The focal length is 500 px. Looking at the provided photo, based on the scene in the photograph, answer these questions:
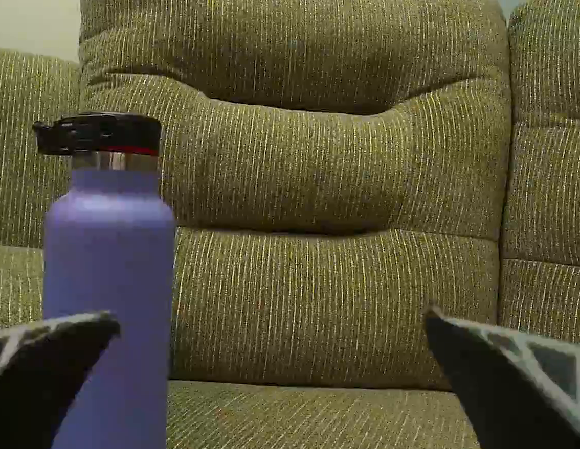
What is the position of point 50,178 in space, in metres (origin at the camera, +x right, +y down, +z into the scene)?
(-0.374, -0.069, 0.747)

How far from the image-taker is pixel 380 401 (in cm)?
61.2

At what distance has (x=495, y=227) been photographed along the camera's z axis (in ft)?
2.434

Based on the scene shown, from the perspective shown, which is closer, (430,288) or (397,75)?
(430,288)

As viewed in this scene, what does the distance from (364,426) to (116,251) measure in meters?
0.376

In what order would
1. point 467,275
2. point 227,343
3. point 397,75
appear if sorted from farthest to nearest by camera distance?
point 397,75 > point 467,275 > point 227,343

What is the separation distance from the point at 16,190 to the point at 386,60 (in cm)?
61.0

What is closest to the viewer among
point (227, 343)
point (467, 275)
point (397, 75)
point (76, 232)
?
point (76, 232)

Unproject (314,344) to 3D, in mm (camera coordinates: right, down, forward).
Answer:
(33, 158, 660)

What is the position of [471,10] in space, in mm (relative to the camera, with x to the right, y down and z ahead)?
(313, -361, 813)

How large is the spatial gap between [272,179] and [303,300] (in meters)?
0.177

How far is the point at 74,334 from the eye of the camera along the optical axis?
95 millimetres

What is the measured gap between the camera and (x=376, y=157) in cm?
72.1

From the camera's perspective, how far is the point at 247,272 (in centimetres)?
68.1

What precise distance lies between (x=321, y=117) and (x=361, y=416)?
43.4cm

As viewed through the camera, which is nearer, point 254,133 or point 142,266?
point 142,266

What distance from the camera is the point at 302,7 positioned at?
75.6 centimetres

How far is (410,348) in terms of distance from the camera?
0.679 metres

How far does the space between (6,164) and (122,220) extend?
577 millimetres

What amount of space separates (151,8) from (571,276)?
0.723m

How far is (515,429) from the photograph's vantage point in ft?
0.274

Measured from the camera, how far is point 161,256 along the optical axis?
0.879 feet
